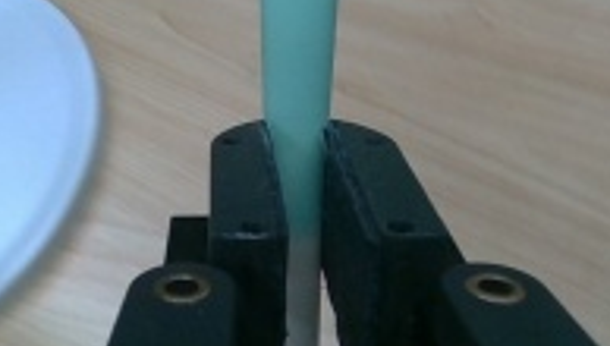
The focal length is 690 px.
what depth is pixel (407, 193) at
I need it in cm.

8.6 centimetres

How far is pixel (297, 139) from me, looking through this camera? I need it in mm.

99 millimetres

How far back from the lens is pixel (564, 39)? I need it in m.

0.302 metres

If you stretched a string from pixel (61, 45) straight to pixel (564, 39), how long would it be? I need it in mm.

221 millimetres

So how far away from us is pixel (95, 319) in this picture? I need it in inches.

9.6 inches

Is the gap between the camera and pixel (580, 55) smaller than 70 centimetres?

yes

